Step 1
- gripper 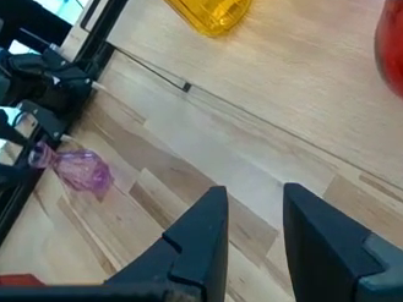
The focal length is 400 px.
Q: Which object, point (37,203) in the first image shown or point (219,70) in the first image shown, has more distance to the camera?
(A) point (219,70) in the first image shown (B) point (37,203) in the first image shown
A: B
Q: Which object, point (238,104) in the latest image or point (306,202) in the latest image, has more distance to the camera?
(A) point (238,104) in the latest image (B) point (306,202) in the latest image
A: A
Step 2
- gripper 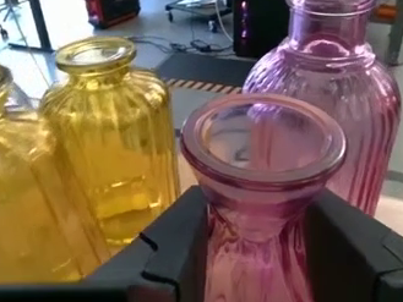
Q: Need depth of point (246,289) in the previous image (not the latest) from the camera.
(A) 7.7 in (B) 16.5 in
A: B
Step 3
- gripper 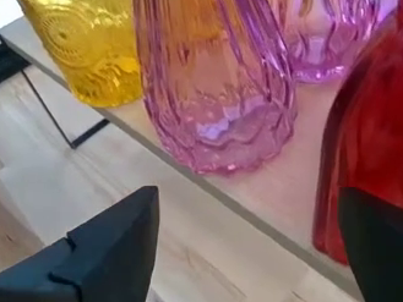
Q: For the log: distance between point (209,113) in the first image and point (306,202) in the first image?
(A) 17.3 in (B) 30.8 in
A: A
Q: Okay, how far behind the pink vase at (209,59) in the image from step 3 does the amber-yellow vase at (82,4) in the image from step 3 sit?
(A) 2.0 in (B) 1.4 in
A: A
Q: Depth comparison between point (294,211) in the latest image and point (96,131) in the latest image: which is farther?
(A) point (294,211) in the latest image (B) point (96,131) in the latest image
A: B
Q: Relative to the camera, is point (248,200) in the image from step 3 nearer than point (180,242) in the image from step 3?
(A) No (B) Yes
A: B
